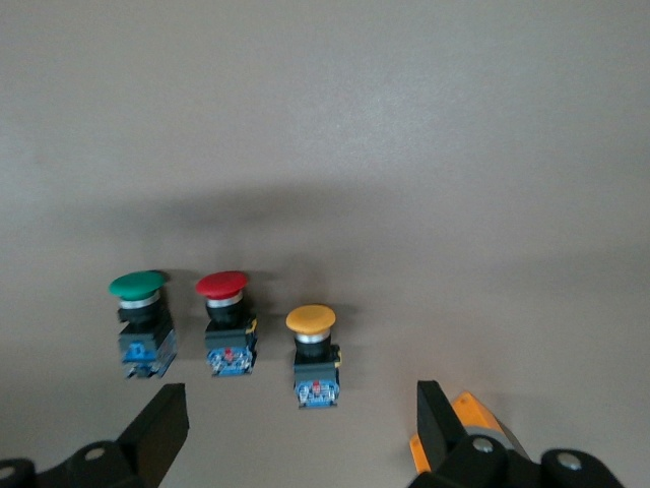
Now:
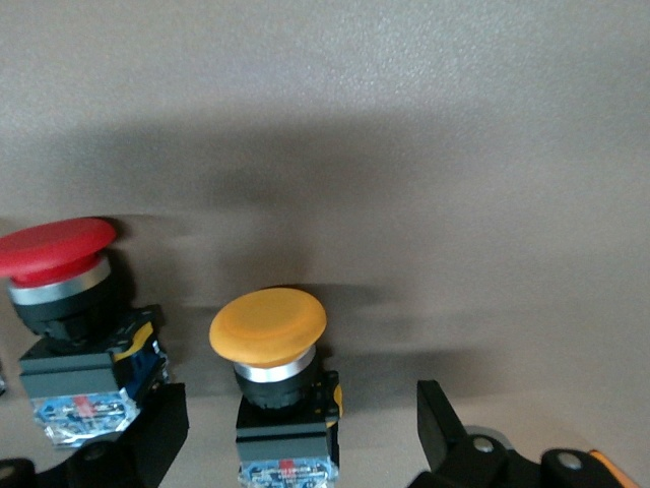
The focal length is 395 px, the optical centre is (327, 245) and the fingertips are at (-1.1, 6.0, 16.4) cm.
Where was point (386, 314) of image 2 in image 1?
[362, 318]
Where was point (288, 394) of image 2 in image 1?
[318, 350]
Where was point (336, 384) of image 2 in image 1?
[338, 350]
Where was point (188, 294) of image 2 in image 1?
[270, 308]
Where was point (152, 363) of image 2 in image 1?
[254, 339]
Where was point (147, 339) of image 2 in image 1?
[255, 326]
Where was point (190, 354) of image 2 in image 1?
[269, 336]
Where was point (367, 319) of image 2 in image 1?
[353, 320]
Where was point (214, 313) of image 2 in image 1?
[284, 315]
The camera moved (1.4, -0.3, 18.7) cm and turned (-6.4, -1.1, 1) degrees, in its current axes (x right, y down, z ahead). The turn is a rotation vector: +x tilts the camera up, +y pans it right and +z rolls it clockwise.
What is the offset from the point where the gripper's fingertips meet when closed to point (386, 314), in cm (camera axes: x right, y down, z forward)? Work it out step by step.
In image 1: (362, 318)
Lens distortion: small
Without the rotation = (362, 318) rotated by (6.4, 1.1, -1) degrees = (370, 273)
Parallax in y = 273 - 314 = -41 px
Pixels from centre = 273 - 245 = 28 px
Depth = (focal length * move down - pixels from centre * move ahead) / parallax = (395 * (-0.3) - 28 * 18.7) / (-41) = (-118.5 - 523.6) / (-41) = -642.1 / (-41) = 15.7 cm
Right of the camera = (x - centre x) * depth / focal length = (386 - 327) * 15.7 / 395 = 2.3 cm
Down from the camera = (y - centre y) * depth / focal length = (314 - 245) * 15.7 / 395 = 2.7 cm
From the fingertips = (right, down, depth) - fingertips = (2.3, 2.7, 15.7) - (-1.1, 6.0, 16.4) = (3.4, -3.3, -0.7) cm
Between the fingers? no
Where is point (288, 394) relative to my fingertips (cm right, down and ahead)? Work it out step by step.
In image 1: (318, 350)
Lens distortion: small
Without the rotation = (318, 350) rotated by (6.4, 1.1, -1) degrees = (327, 304)
Parallax in y = 304 - 394 = -90 px
Pixels from centre = 304 - 245 = 59 px
Depth = (focal length * move down - pixels from centre * move ahead) / parallax = (395 * (-0.3) - 59 * 18.7) / (-90) = (-118.5 - 1103.3) / (-90) = -1221.8 / (-90) = 13.6 cm
Right of the camera = (x - centre x) * depth / focal length = (288 - 327) * 13.6 / 395 = -1.3 cm
Down from the camera = (y - centre y) * depth / focal length = (394 - 245) * 13.6 / 395 = 5.1 cm
From the fingertips = (right, down, depth) - fingertips = (-1.3, 5.1, 13.6) - (-1.1, 6.0, 16.4) = (-0.2, -0.9, -2.8) cm
Between the fingers? maybe
